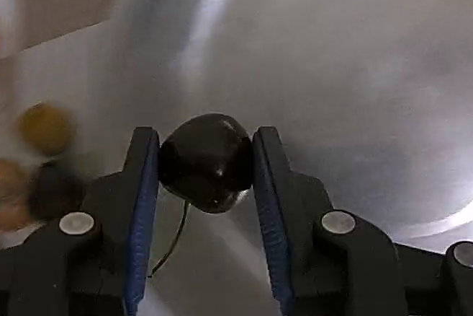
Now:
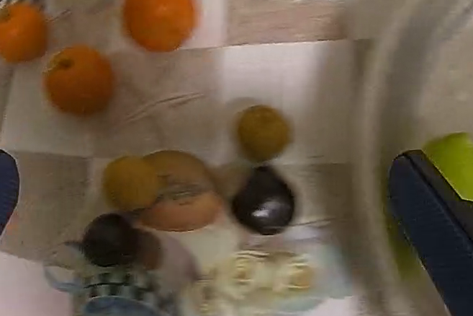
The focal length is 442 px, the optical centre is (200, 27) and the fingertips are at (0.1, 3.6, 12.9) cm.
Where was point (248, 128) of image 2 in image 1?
[26, 128]
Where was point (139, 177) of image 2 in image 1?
out of view
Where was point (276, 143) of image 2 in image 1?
[57, 136]
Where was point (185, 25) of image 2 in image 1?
out of view
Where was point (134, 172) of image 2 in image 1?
out of view
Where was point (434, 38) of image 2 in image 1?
out of view
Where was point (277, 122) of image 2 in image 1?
[48, 117]
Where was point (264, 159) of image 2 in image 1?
[54, 153]
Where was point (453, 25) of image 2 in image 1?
out of view
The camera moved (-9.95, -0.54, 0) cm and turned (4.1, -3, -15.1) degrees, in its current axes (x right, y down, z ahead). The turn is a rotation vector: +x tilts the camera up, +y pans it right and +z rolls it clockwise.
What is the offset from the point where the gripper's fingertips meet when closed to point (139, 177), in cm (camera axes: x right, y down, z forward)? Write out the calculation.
Match in image 1: out of view, so can't triangulate
Depth by eye ≈ 19.1 cm
Right of the camera ≈ -2.7 cm
Down from the camera ≈ 6.8 cm
From the fingertips = (right, down, depth) − fingertips = (-2.7, 6.8, 19.1) − (0.1, 3.6, 12.9) = (-2.8, 3.2, 6.2) cm
Is that point where the fingertips would close? no
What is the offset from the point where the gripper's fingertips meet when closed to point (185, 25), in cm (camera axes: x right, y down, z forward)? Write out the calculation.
Match in image 1: out of view, so can't triangulate
Depth by eye ≈ 21.6 cm
Right of the camera = (x − centre x) × depth / focal length = (185 − 200) × 21.6 / 442 = -0.7 cm
Down from the camera = (y − centre y) × depth / focal length = (25 − 27) × 21.6 / 442 = -0.1 cm
From the fingertips = (right, down, depth) − fingertips = (-0.7, -0.1, 21.6) − (0.1, 3.6, 12.9) = (-0.8, -3.7, 8.7) cm
Is that point where the fingertips would close? no
